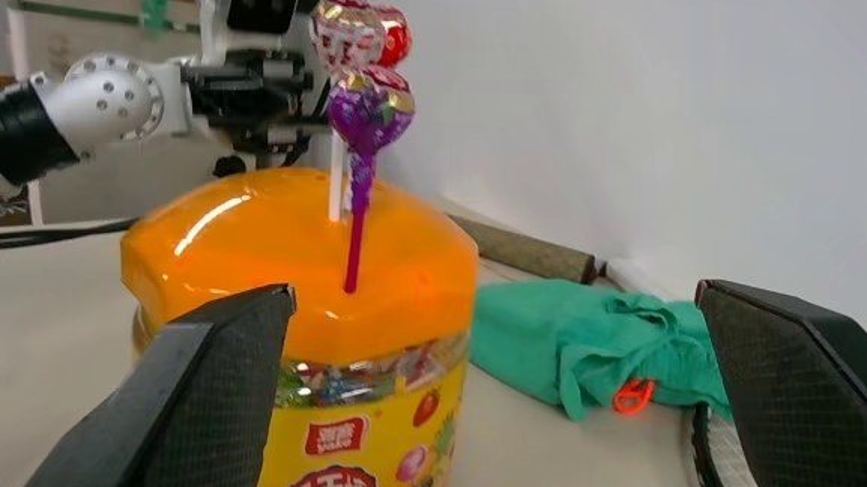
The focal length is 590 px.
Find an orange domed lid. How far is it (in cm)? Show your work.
Pixel: (245, 232)
Edge pixels: (130, 232), (474, 295)
Apparent size = sqrt((474 - 130)**2 + (295 - 232)**2) = 350 px
Actual size ~ 12.5 cm
Depth = focal length * actual size / apparent size = 590 * 12.5 / 350 = 21.1 cm
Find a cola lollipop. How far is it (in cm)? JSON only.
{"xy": [371, 101], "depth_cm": 16.7}
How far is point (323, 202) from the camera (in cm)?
21.6
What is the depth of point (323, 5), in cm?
16.8
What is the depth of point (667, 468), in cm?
44.1
